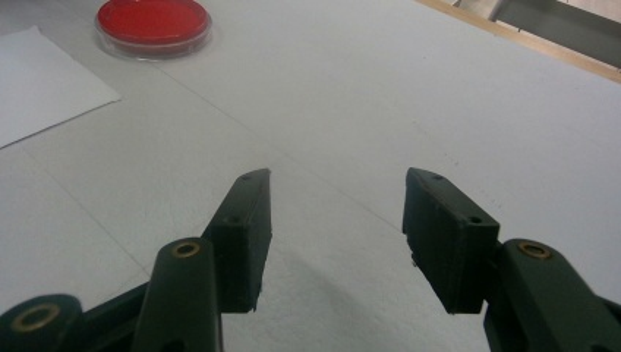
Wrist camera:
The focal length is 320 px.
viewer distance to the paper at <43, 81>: 19.4 cm
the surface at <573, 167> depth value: 21.6 cm
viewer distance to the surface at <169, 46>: 21.9 cm
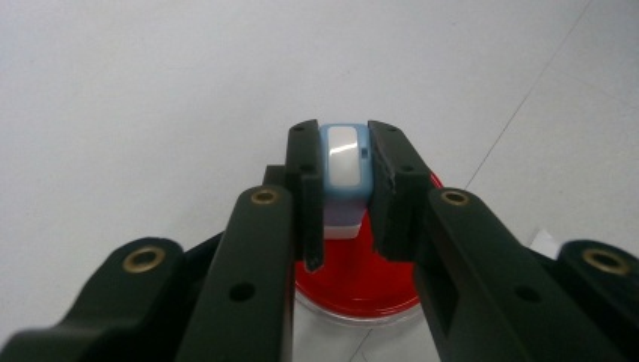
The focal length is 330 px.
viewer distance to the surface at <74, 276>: 13.3 cm
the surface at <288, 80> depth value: 18.1 cm
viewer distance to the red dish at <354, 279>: 12.3 cm
